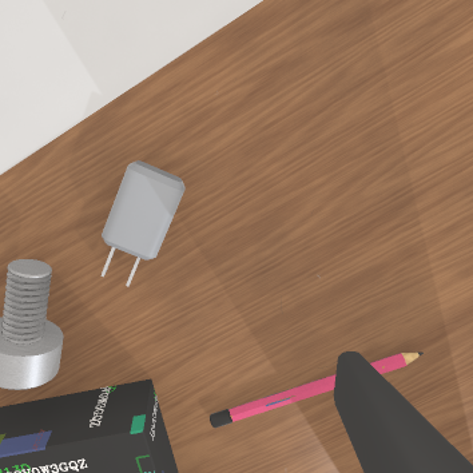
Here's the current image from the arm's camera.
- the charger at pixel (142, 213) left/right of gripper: left
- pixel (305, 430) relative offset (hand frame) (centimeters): 7.3 to the right, 11.1 down and 11.2 forward
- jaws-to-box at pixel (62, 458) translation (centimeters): 5.2 to the left, 9.2 down and 7.1 forward
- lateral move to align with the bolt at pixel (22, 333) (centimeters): 6.9 to the left
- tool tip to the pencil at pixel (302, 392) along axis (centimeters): 10.5
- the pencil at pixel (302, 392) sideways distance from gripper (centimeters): 6.8 to the right
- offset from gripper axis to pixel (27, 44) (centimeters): 6.1 to the left and 9.0 up
